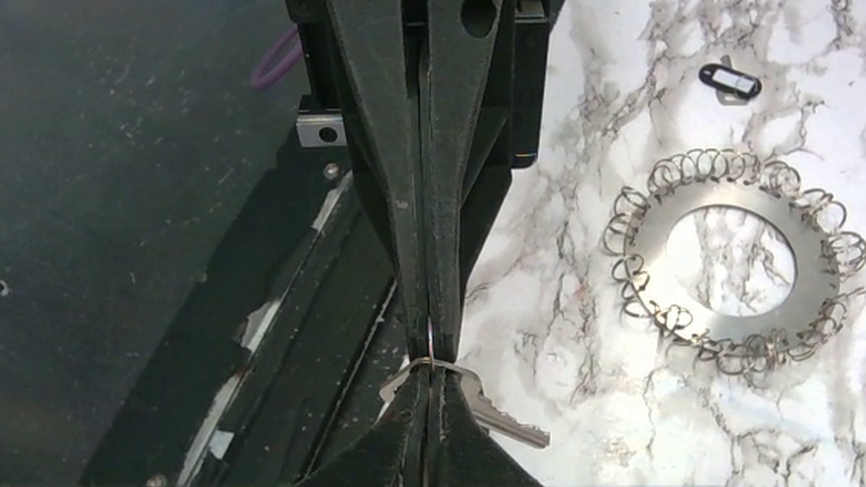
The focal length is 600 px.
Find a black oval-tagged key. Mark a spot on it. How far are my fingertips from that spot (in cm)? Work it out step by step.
Where the fingertips would meet: at (433, 390), depth ≈ 14.9 cm
Black oval-tagged key: at (724, 78), depth ≈ 46.9 cm
Forward = object depth − fingertip depth = 46.9 − 14.9 = 32.0 cm
Right of the fingertips ≈ 21.5 cm
Down from the fingertips ≈ -20.2 cm
Straight-line distance = √(forward² + right² + down²) = √(32.0² + 21.5² + (-20.2)²) = 43.5 cm
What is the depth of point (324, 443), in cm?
36.5
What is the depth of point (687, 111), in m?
0.46
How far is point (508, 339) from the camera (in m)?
0.38
